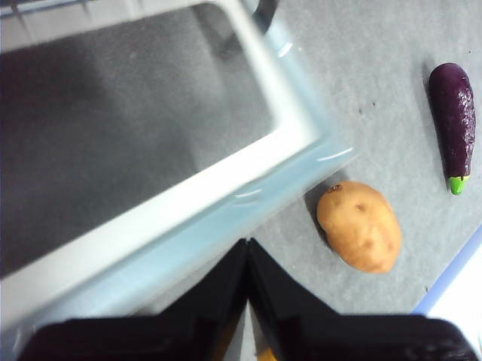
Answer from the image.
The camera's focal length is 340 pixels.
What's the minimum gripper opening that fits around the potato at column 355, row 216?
Around 0.063 meters

